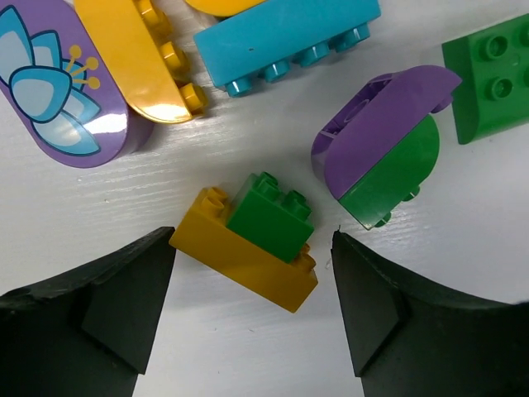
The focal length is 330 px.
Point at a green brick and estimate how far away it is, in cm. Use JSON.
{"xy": [489, 58], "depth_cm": 12.5}
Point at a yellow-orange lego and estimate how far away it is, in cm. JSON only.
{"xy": [202, 236], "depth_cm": 12.9}
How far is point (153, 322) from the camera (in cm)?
12.5
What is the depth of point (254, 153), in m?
0.15
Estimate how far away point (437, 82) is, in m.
0.12
